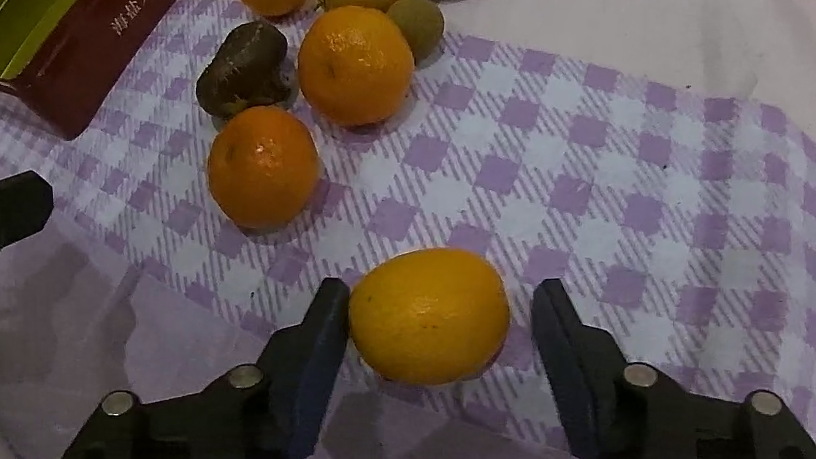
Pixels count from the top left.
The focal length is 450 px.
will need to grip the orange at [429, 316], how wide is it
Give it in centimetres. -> 4.0 cm, roughly.
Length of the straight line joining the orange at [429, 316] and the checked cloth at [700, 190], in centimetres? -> Close to 10.7 cm.
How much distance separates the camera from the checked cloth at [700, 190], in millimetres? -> Depth: 141 mm.
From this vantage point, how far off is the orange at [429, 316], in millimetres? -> About 98 mm.
